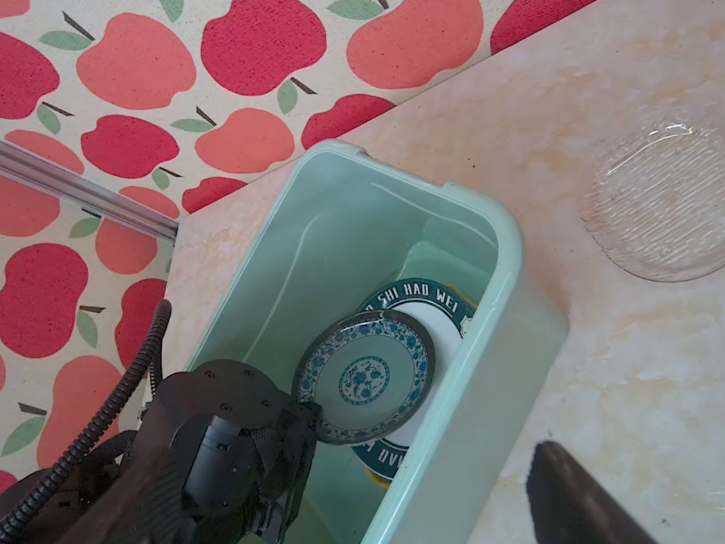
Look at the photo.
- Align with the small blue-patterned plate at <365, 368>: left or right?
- right
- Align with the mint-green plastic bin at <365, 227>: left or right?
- right
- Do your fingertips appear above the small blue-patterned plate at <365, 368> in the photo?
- no
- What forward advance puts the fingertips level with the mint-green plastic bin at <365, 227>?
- 38.9 centimetres
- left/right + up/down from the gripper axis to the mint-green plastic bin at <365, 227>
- right: 2.1 centimetres, down: 16.6 centimetres
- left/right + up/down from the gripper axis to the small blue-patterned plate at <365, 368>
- right: 1.7 centimetres, down: 24.3 centimetres
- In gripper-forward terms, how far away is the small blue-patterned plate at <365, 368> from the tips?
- 26.7 centimetres
